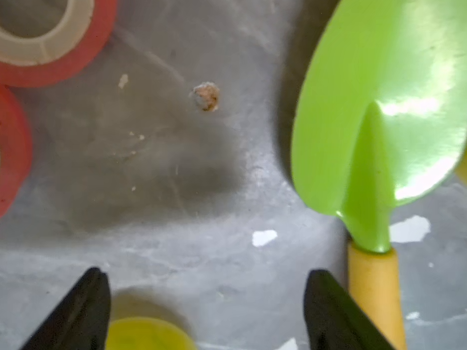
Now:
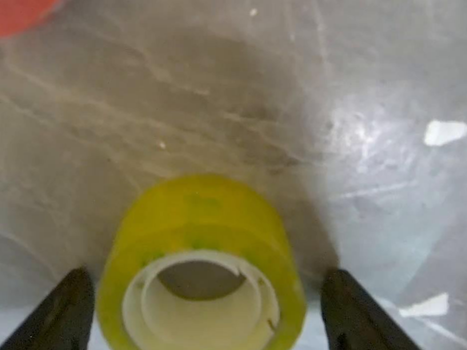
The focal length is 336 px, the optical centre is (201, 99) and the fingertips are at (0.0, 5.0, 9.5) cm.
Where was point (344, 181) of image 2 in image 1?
[209, 277]
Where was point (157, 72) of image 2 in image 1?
[76, 231]
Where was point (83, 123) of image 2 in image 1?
[27, 271]
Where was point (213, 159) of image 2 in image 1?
[121, 278]
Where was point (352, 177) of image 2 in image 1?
[213, 274]
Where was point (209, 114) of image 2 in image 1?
[114, 251]
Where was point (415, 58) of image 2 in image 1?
[234, 199]
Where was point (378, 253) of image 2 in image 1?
[243, 319]
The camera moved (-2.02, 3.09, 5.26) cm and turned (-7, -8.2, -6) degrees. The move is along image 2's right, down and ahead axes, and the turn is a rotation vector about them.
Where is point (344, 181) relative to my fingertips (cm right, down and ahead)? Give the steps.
Same point in image 1: (209, 277)
Lens distortion: small
Corrected for the turn = (209, 277) rotated by (7, 8.2, 6) degrees = (240, 231)
Disparity in x = 240 - 344 = -104 px
Pixels from centre = 240 - 201 = 39 px
Depth = (focal length * move right - pixels from centre * move ahead) / disparity = (336 * (-2.02) - 39 * 5.26) / (-104) = (-678.72 - 205.14) / (-104) = -883.86 / (-104) = 8.5 cm
Right of the camera = (x - centre x) * depth / focal length = (344 - 201) * 8.5 / 336 = 3.6 cm
Down from the camera = (y - centre y) * depth / focal length = (181 - 99) * 8.5 / 336 = 2.1 cm
From the fingertips = (right, down, depth) - fingertips = (3.6, 2.1, 8.5) - (0.0, 5.0, 9.5) = (3.6, -2.9, -1.0) cm
Would closing now pinch that exact spot? no
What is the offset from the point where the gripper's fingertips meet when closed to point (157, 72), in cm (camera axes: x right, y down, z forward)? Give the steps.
Same point in image 1: (76, 231)
Lens distortion: small, but non-square pixels can throw off triangulation
Depth: about 7.6 cm
Right of the camera = (x - centre x) * depth / focal length = (157 - 201) * 7.6 / 336 = -1.0 cm
Down from the camera = (y - centre y) * depth / focal length = (72 - 99) * 7.6 / 336 = -0.6 cm
From the fingertips = (right, down, depth) - fingertips = (-1.0, -0.6, 7.6) - (0.0, 5.0, 9.5) = (-1.0, -5.6, -1.9) cm
Would closing now pinch that exact spot? no
